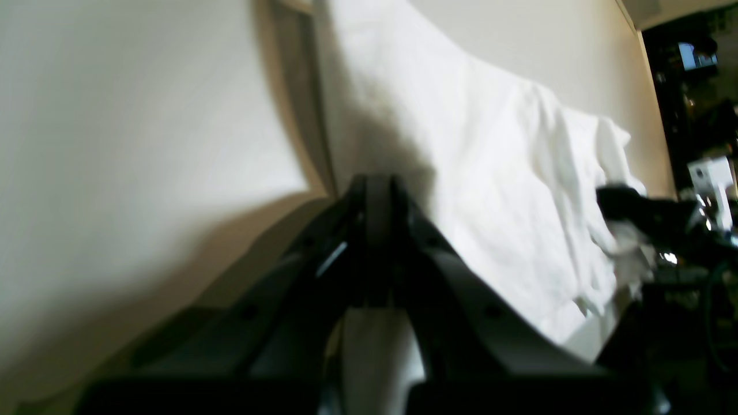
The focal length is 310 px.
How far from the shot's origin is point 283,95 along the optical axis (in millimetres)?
123

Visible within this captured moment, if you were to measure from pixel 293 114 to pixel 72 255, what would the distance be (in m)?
0.08

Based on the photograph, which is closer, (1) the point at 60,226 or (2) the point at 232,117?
(1) the point at 60,226

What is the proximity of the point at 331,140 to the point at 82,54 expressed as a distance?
0.08 m

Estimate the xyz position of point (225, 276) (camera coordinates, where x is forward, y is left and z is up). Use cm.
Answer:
(10.2, 4.9, -2.1)

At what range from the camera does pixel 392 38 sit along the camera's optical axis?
149mm

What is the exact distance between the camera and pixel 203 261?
98mm

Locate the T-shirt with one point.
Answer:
(490,173)

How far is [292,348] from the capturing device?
0.07 m

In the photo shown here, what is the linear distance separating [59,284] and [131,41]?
0.07m

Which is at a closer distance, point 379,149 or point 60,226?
point 60,226

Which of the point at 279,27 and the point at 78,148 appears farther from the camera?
the point at 279,27

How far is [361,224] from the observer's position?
10.1 centimetres

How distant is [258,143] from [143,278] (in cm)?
5.6

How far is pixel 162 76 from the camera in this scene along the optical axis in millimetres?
95

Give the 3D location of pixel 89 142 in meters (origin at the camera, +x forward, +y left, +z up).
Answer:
(0.083, 0.077, 0.018)

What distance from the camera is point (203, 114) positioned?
102 mm

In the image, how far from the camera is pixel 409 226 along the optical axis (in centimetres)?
9.3
